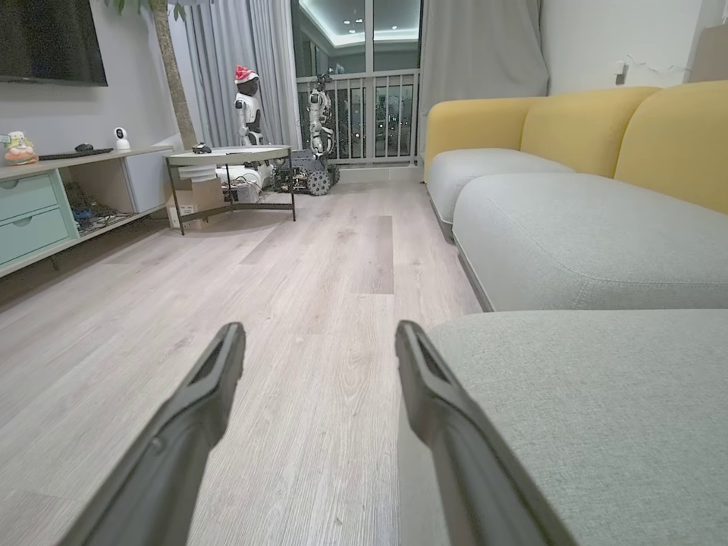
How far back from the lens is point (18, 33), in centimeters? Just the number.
153.6
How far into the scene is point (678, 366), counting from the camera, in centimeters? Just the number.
41.3
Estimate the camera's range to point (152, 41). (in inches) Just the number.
102.9
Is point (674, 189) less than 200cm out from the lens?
yes
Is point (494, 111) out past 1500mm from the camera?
yes
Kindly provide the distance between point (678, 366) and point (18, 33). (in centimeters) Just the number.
253.7
